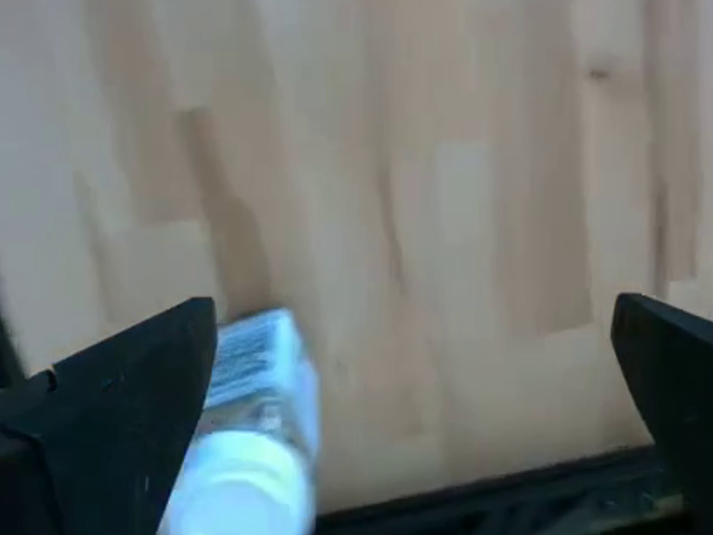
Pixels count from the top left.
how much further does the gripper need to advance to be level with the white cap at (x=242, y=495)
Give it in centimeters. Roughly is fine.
3 cm
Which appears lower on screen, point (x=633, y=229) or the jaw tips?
the jaw tips
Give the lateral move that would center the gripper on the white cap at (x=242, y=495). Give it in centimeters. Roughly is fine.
5 cm to the left
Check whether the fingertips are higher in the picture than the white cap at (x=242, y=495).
yes
